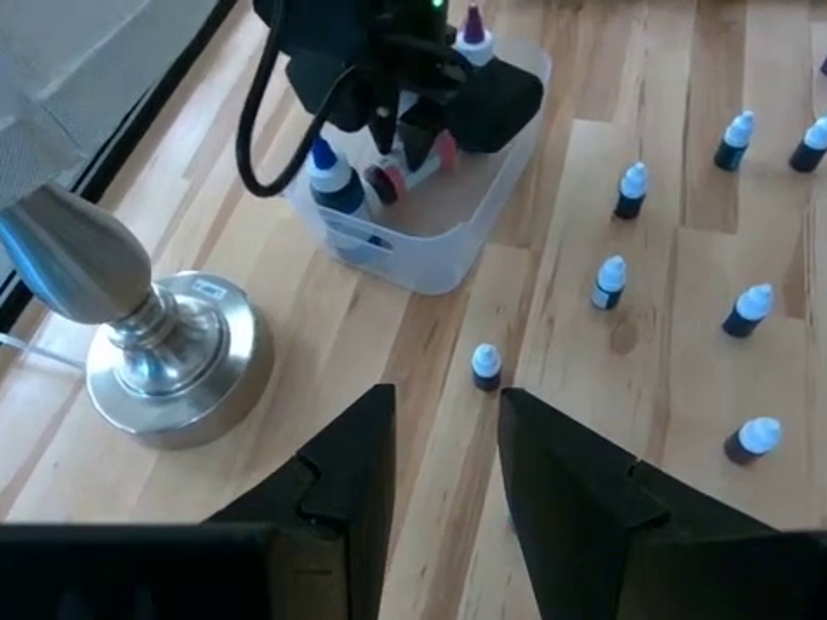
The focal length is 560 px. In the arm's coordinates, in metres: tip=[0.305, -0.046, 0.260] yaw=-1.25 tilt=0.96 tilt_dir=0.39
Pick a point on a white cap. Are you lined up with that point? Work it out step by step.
White cap: at (754, 303)
Spot straight below the gripper: (469, 607)
Offset right in the image ≈ 0.188 m
Offset up in the image ≈ 0.160 m
Image right, in the arm's axes = (cos(yaw), sin(yaw)) = (cos(-1.25), sin(-1.25)) = (0.315, -0.949)
Image up, in the arm's axes = (-sin(yaw), cos(yaw)) = (0.949, 0.315)
Move = offset right * image right + offset up * image up = 0.188 * (0.315, -0.949) + 0.160 * (0.949, 0.315) = (0.211, -0.128) m
Target = tip + move = (0.305, -0.046) + (0.211, -0.128) = (0.516, -0.174) m
Distance to move = sqrt(0.211^2 + (-0.128)^2) = 0.247 m
Lined up (within 0.02 m)? 0.247 >= 0.02, so no
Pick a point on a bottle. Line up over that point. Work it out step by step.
Bottle: at (820, 138)
Spot straight below the gripper: (469, 607)
Offset right in the image ≈ 0.279 m
Offset up in the image ≈ 0.297 m
Image right, in the arm's axes = (cos(yaw), sin(yaw)) = (cos(-1.25), sin(-1.25)) = (0.315, -0.949)
Image up, in the arm's axes = (-sin(yaw), cos(yaw)) = (0.949, 0.315)
Move = offset right * image right + offset up * image up = 0.279 * (0.315, -0.949) + 0.297 * (0.949, 0.315) = (0.370, -0.171) m
Target = tip + move = (0.305, -0.046) + (0.370, -0.171) = (0.675, -0.217) m
Distance to move = sqrt(0.370^2 + (-0.171)^2) = 0.408 m
Already lined up (within 0.02 m)? 0.408 >= 0.02, so no
